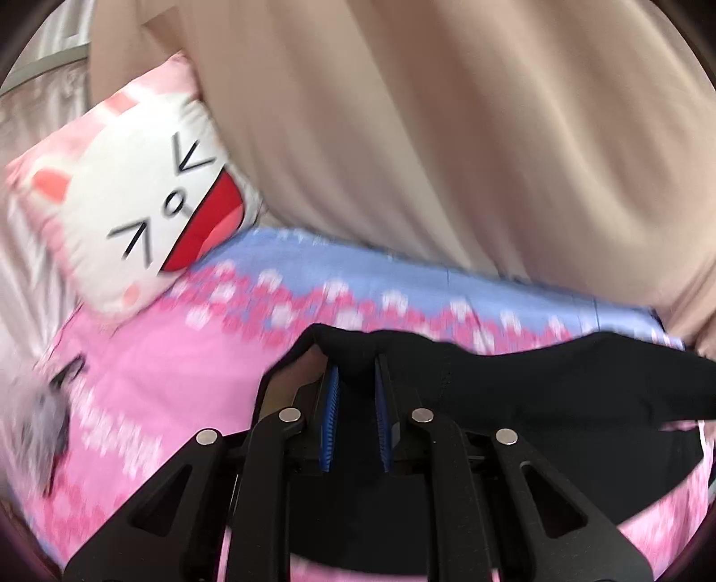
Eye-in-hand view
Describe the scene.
A black gripper reaches over a bed with a pink and blue floral sheet, where a black garment is spread out. A pillow with a laughing cartoon face sits at the upper left, and beige fabric hangs behind the bed.

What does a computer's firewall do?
Filters network traffic

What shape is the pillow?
Roughly square

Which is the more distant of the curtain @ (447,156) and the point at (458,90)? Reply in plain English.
The curtain @ (447,156), I'd say.

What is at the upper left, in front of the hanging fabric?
A cartoon-face pillow

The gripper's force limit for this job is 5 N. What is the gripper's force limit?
The gripper's force limit is 5 N.

